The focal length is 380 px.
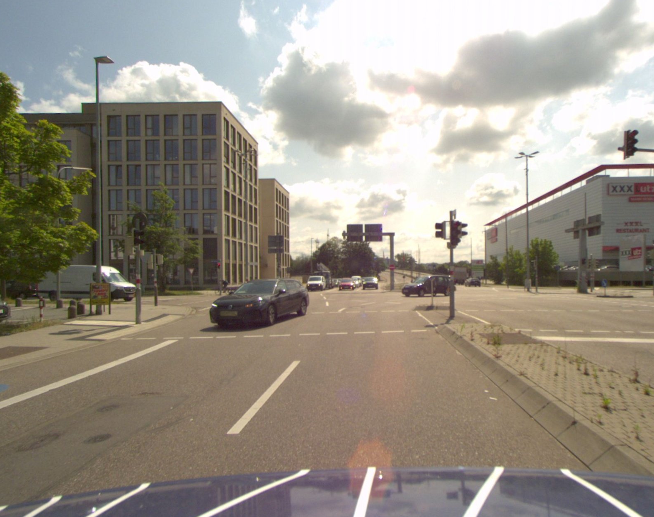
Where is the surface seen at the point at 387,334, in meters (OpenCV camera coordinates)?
(1.68, 2.04, 9.88)

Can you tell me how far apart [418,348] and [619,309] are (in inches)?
512

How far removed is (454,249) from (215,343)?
774cm

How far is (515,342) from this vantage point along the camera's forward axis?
713 cm

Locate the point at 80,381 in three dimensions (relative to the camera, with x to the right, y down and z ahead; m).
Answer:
(-4.09, 2.09, 6.85)

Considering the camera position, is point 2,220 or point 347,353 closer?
point 347,353

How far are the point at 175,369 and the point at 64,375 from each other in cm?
187

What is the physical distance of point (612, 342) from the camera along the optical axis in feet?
26.0

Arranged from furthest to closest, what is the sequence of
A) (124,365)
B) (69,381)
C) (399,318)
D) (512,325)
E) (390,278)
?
1. (390,278)
2. (399,318)
3. (512,325)
4. (124,365)
5. (69,381)

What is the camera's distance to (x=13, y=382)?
6.97m

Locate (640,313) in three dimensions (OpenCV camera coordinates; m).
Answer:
(12.80, 2.20, 13.75)

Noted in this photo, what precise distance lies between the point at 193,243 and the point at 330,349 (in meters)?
40.5

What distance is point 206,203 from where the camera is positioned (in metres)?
56.9

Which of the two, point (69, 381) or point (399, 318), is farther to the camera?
point (399, 318)

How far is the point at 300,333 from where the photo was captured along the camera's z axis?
10861 mm

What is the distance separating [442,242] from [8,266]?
40.3ft

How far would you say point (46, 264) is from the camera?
41.8 ft

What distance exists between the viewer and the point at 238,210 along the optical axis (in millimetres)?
61690

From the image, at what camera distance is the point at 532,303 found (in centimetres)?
1883

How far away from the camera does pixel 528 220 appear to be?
122ft

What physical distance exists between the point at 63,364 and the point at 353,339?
20.0 feet

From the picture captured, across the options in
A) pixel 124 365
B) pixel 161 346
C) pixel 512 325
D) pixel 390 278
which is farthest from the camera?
pixel 390 278
